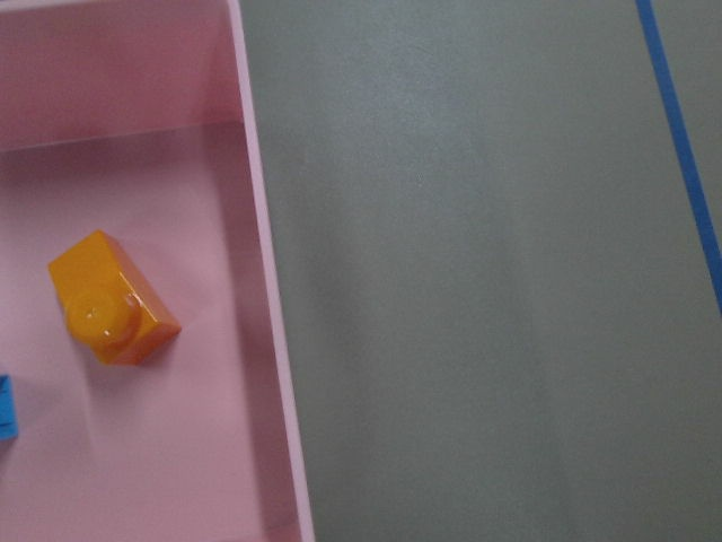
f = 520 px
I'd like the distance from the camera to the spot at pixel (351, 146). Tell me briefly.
Looks like 304 mm.
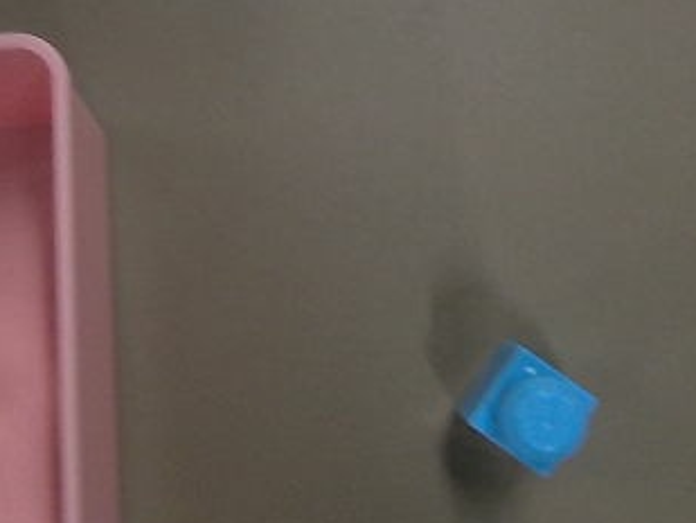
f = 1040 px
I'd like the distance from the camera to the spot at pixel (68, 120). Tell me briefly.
Looks like 286 mm.
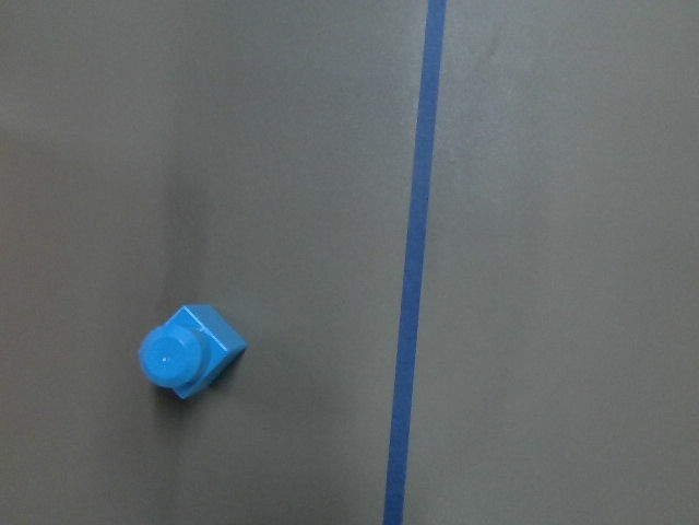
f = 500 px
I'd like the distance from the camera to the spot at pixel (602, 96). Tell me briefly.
Looks like 280 mm.
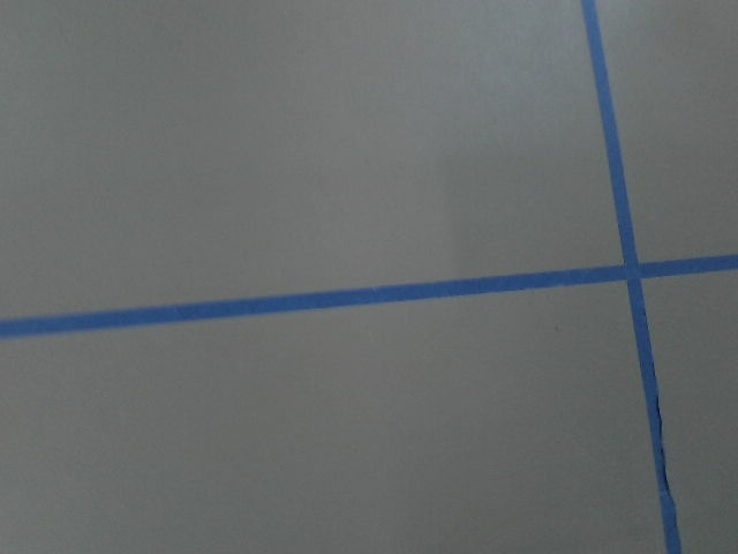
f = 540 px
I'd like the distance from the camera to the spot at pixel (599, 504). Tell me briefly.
Looks like 326 mm.
